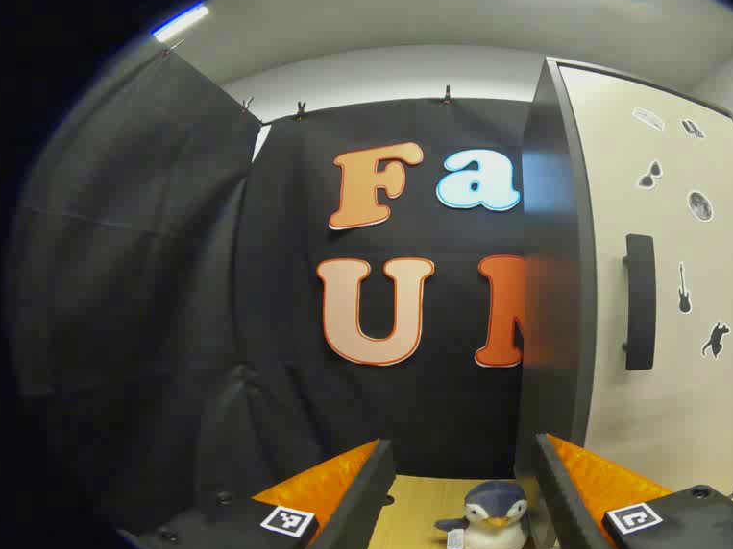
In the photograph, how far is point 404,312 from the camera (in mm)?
780

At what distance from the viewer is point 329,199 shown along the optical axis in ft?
3.145

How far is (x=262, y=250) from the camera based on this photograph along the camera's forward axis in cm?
96.8

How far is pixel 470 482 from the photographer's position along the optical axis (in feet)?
2.044

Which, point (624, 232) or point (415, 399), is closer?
point (624, 232)

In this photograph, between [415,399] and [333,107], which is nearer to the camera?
[415,399]

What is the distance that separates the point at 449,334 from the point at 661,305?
549 millimetres

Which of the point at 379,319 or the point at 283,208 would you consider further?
the point at 283,208

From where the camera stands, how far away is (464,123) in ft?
2.939

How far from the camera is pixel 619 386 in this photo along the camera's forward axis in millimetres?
213

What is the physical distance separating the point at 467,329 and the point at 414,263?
0.784 feet

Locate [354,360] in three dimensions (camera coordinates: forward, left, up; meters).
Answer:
(0.809, 0.039, -0.261)

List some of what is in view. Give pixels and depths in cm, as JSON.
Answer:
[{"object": "handle", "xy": [639, 301], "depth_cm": 19.3}, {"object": "small penguin plush", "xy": [492, 525], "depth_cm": 28.5}, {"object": "cabinet", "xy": [683, 271], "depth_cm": 20.0}]

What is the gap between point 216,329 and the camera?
2.810 ft

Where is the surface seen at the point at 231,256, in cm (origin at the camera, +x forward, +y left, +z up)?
(96.1, 46.0, 7.5)

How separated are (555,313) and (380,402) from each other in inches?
22.89

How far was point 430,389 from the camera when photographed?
0.720 meters

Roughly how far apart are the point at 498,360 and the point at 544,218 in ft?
1.391
